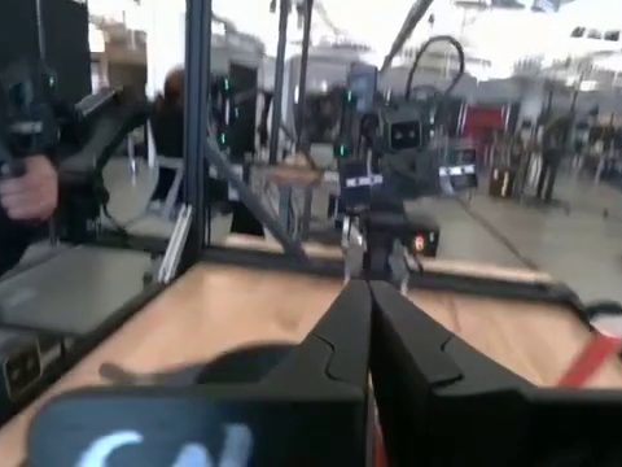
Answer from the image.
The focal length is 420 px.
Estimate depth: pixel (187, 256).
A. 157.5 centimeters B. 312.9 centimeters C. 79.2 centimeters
C. 79.2 centimeters
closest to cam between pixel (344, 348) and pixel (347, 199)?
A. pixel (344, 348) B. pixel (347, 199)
A. pixel (344, 348)
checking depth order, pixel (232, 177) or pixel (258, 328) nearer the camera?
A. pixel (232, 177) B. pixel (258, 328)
B. pixel (258, 328)
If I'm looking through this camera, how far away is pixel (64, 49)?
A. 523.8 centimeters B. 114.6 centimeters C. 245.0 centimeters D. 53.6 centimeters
C. 245.0 centimeters
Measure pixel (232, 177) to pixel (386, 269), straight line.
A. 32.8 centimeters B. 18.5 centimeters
A. 32.8 centimeters
